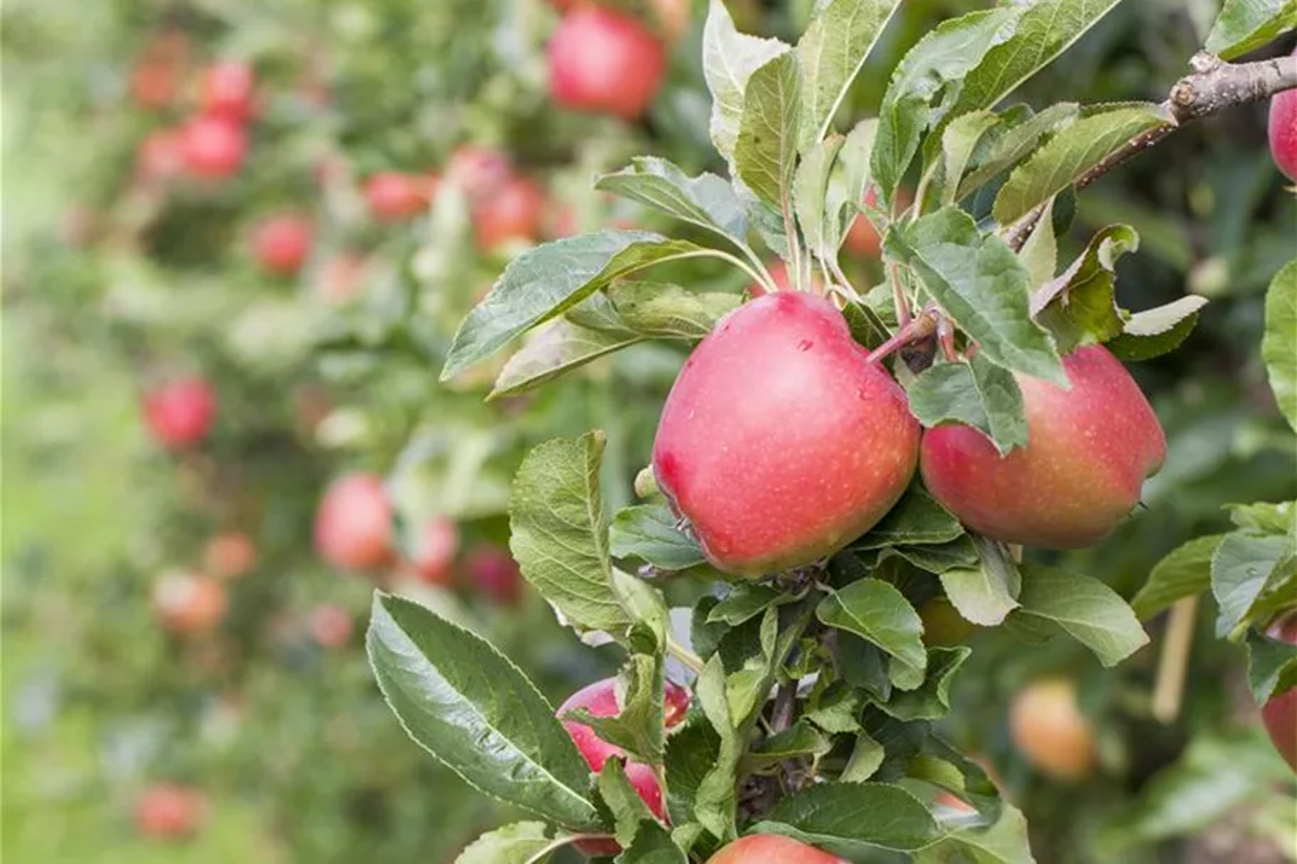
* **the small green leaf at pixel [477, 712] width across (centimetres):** 3.2
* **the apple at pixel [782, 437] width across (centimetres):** 7.5
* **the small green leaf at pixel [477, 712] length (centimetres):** 8.4
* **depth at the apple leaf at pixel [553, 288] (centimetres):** 65.4
